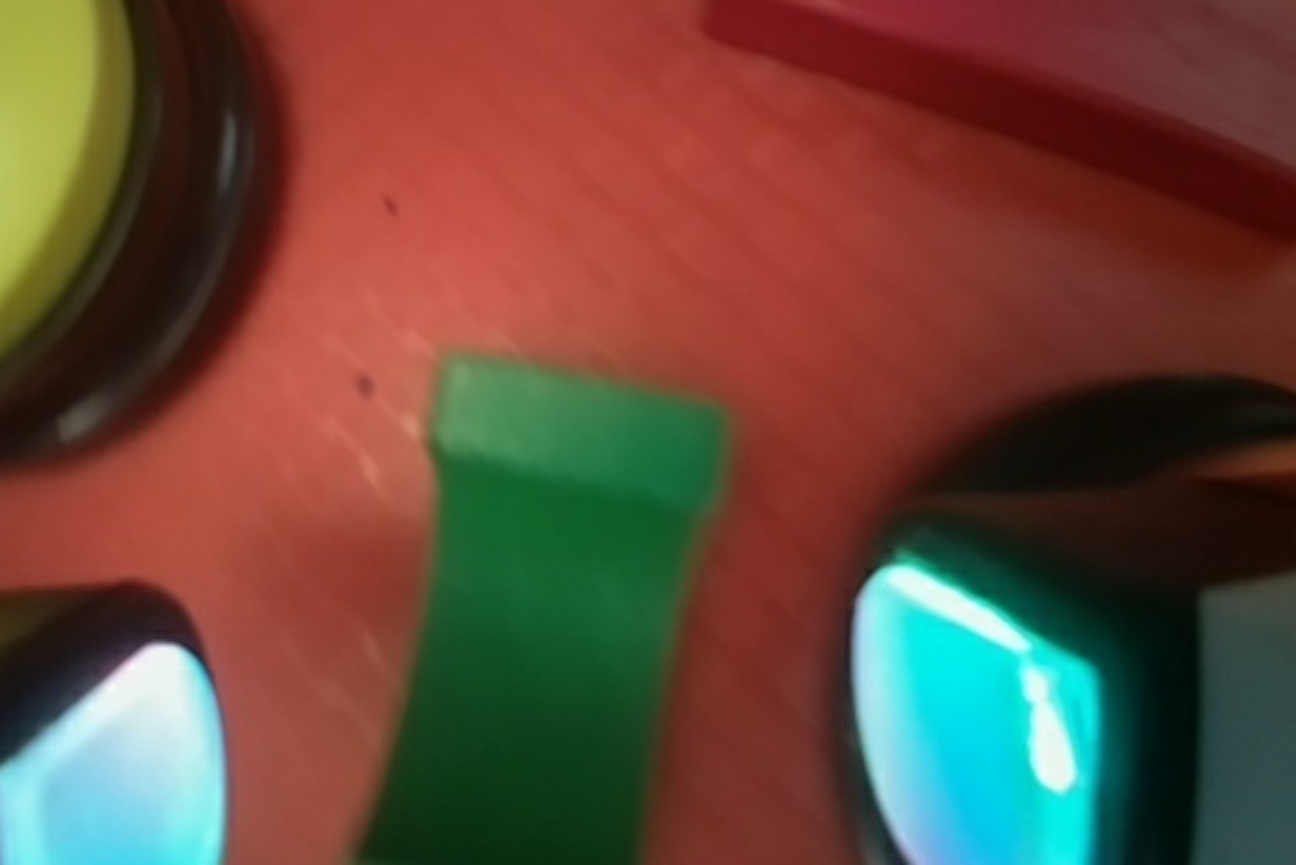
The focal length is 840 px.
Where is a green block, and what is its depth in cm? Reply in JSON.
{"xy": [544, 643], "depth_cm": 9.8}
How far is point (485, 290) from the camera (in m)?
0.117
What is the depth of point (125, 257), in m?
0.101
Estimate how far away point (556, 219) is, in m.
0.118
